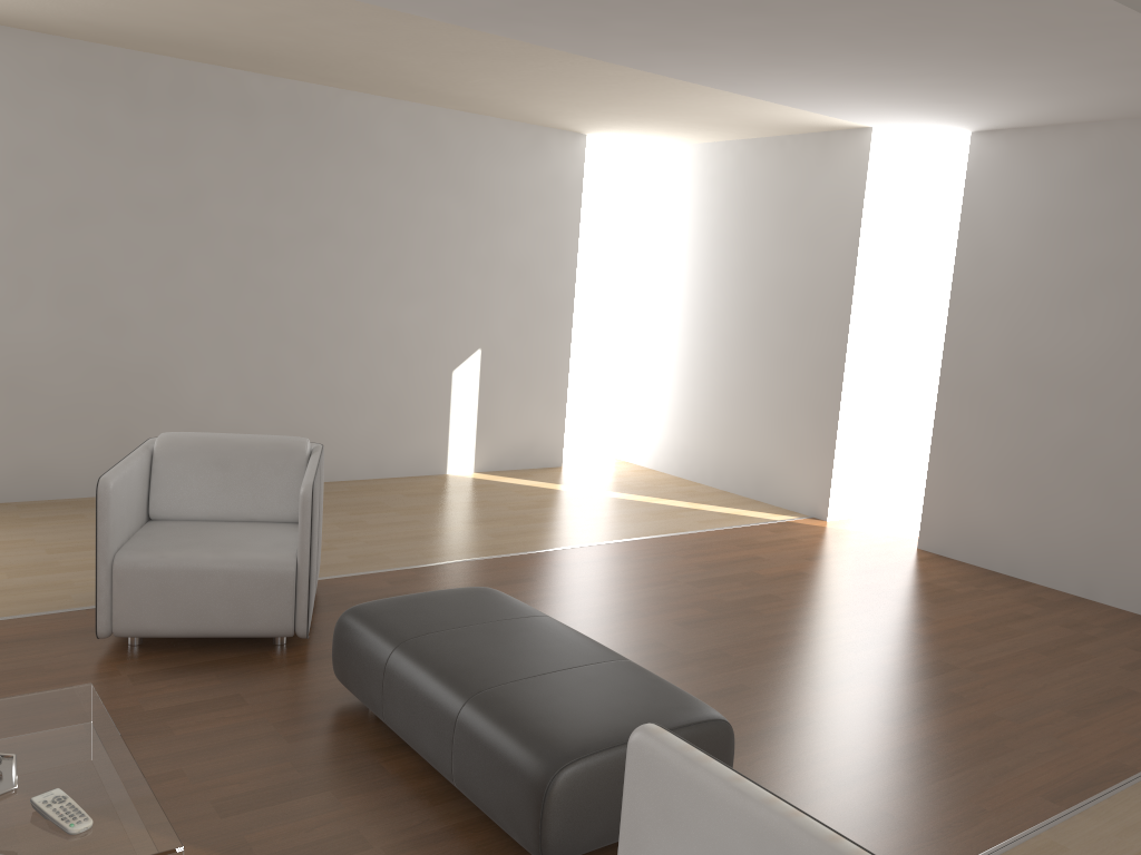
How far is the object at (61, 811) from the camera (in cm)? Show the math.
Endpoints: (42, 793), (85, 832)
Real span ≈ 12.0 cm
Span in pixels = √((85 − 42)² + (832 − 793)²) = 58 px
Focal length ≈ 990 px
Depth = focal length × real span ÷ span in pixels = 990 × 12.0 ÷ 58 = 204.8 cm
